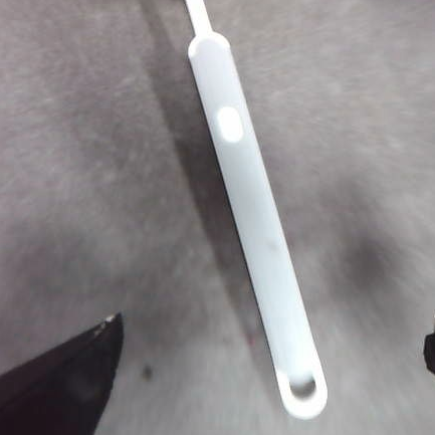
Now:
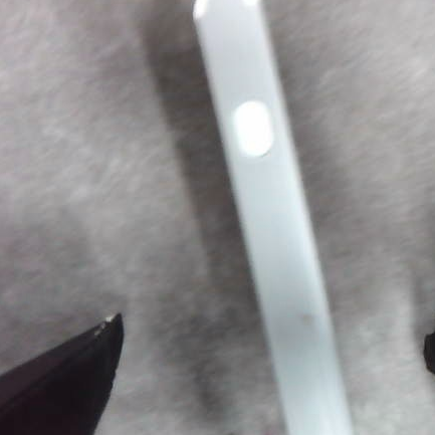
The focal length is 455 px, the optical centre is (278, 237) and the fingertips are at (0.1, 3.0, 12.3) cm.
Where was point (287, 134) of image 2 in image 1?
[252, 130]
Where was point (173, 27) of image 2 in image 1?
[169, 66]
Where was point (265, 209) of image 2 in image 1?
[240, 179]
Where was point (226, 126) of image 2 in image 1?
[212, 123]
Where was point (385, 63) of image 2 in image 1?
[313, 86]
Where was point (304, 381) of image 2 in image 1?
[275, 295]
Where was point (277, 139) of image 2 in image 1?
[246, 132]
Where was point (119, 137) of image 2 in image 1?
[134, 139]
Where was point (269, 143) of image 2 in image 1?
[241, 134]
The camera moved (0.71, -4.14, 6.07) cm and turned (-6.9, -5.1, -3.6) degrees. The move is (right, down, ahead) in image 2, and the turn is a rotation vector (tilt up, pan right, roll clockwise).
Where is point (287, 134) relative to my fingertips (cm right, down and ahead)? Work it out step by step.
Same point in image 1: (252, 130)
Lens distortion: small
Corrected for the turn = (252, 130) rotated by (6.9, 5.1, 3.6) degrees = (301, 70)
Disparity in y = 70 - 134 = -64 px
Pixels from centre = 70 - 237 = -167 px
Depth = (focal length * move down - pixels from centre * move ahead) / disparity = (455 * (-4.14) - (-167) * 6.07) / (-64) = (-1883.7 - (-1013.69)) / (-64) = -870.01 / (-64) = 13.6 cm
Right of the camera = (x - centre x) * depth / focal length = (287 - 278) * 13.6 / 455 = 0.3 cm
Down from the camera = (y - centre y) * depth / focal length = (134 - 237) * 13.6 / 455 = -3.1 cm
Offset = (right, down, depth) - fingertips = (0.3, -3.1, 13.6) - (0.1, 3.0, 12.3) = (0.2, -6.1, 1.3) cm
Between the fingers? no
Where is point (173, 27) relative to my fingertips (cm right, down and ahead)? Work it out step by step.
Same point in image 1: (169, 66)
Lens distortion: small
Corrected for the turn = (169, 66) rotated by (6.9, 5.1, 3.6) degrees = (219, -2)
Disparity in x = 219 - 173 = 46 px
Pixels from centre = 219 - 278 = -59 px
Depth = (focal length * move right - pixels from centre * move ahead) / disparity = (455 * 0.71 - (-59) * 6.07) / 46 = (323.05 - (-358.13)) / 46 = 681.18 / 46 = 14.8 cm
Right of the camera = (x - centre x) * depth / focal length = (173 - 278) * 14.8 / 455 = -3.4 cm
Down from the camera = (y - centre y) * depth / focal length = (27 - 237) * 14.8 / 455 = -6.8 cm
Offset = (right, down, depth) - fingertips = (-3.4, -6.8, 14.8) - (0.1, 3.0, 12.3) = (-3.5, -9.8, 2.5) cm
Between the fingers? no
